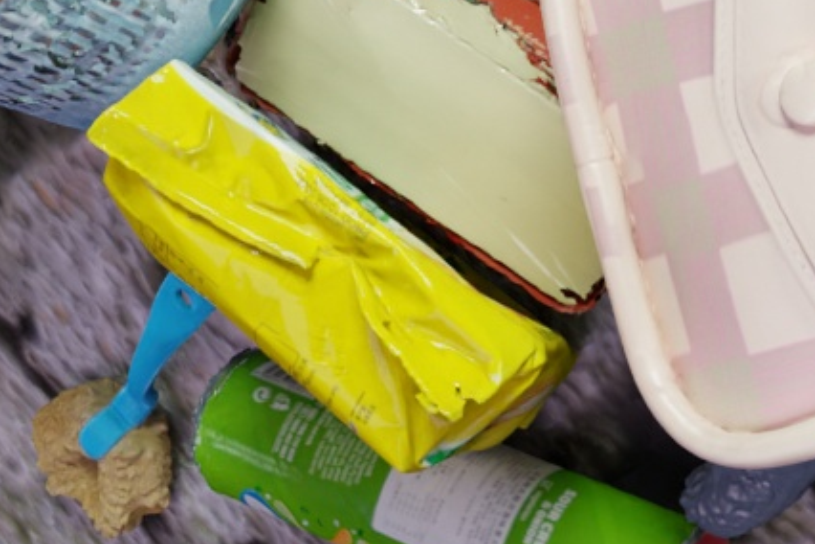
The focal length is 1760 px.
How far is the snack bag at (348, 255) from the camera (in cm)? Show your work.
Edges: (95, 118), (515, 431)
Actual size parallel to the image plane: about 19.2 cm
Apparent size = sqrt((515 - 95)^2 + (431 - 118)^2) = 524 px
Depth = focal length * actual size / apparent size = 1760 * 19.2 / 524 = 64.5 cm
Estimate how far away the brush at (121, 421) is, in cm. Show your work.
Edges: (214, 310), (47, 489)
Actual size parallel to the image plane: about 11.5 cm
Apparent size = sqrt((214 - 47)^2 + (489 - 310)^2) = 245 px
Depth = focal length * actual size / apparent size = 1760 * 11.5 / 245 = 82.6 cm
